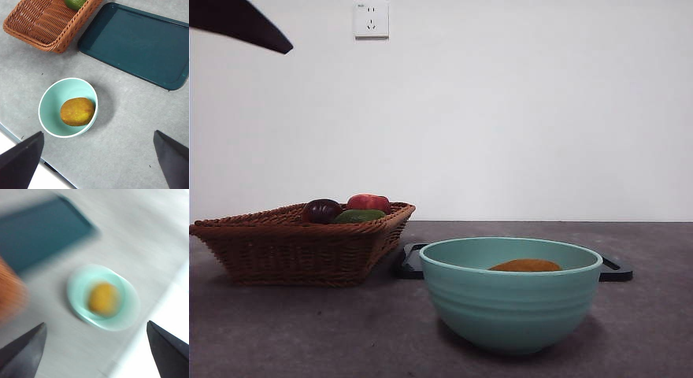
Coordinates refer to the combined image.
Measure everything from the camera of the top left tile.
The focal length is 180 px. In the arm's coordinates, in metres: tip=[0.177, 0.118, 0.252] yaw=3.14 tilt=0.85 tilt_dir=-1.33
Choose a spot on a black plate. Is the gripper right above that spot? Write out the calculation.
Black plate: at (143, 43)
Where the gripper would land: (132, 163)
Gap right in the picture ≈ 0.046 m
Gap up in the picture ≈ 0.257 m
Picture right, in the arm's axes = (cos(yaw), sin(yaw)) = (cos(3.14), sin(3.14)) = (-1.000, 0.002)
Picture up, in the arm's axes = (-sin(yaw), cos(yaw)) = (-0.002, -1.000)
Move = gap right × picture right + gap up × picture up = 0.046 × (-1.000, 0.002) + 0.257 × (-0.002, -1.000) = (-0.047, -0.257) m
New position = tip + move = (0.177, 0.118) + (-0.047, -0.257) = (0.130, -0.139) m
Distance to move = √((-0.047)² + (-0.257)²) = 0.261 m
Lined up (within 0.02 m)? 0.261 ≥ 0.02, so no
